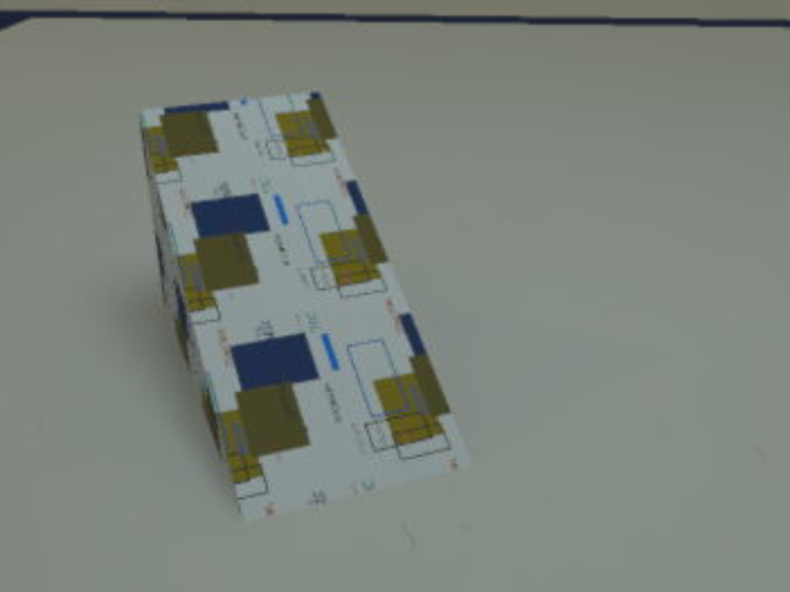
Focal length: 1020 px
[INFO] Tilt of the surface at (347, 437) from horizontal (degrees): 27°
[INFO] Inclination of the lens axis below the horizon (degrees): 26°
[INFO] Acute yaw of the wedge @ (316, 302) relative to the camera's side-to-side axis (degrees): 70°
